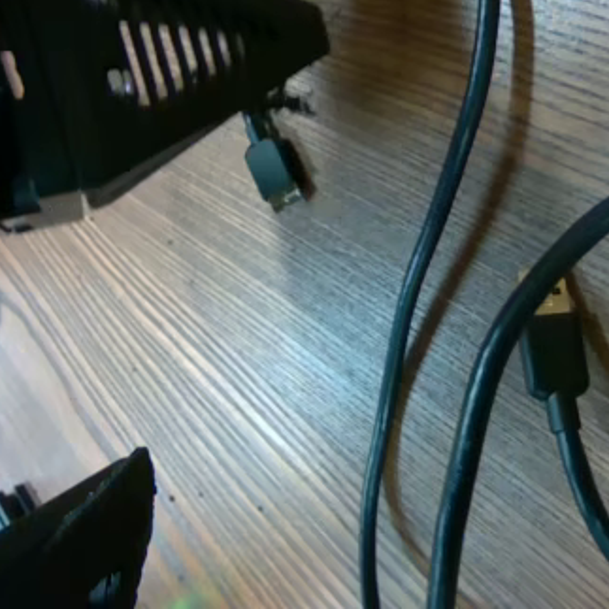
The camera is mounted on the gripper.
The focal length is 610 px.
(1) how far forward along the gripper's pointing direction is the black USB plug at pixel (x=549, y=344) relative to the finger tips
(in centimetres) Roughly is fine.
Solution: 6 cm ahead.
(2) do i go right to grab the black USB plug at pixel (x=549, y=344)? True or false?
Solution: true
